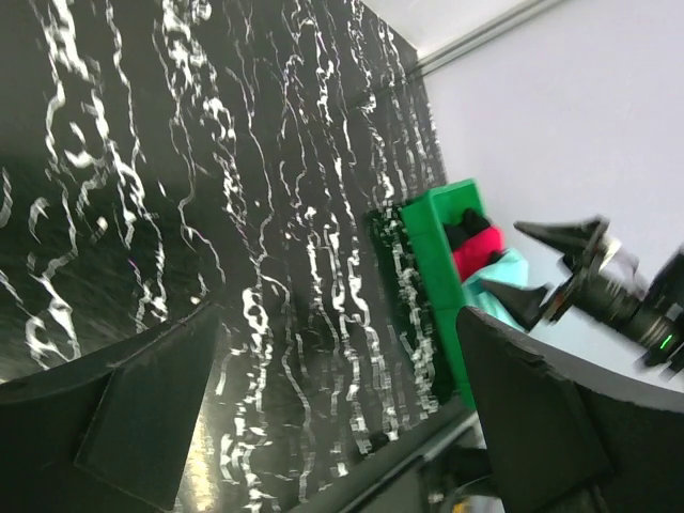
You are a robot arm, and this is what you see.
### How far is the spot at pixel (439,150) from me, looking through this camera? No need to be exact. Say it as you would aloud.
eighty-eight centimetres

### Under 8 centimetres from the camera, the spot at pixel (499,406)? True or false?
false

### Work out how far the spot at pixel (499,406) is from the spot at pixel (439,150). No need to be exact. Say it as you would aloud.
eighty-three centimetres

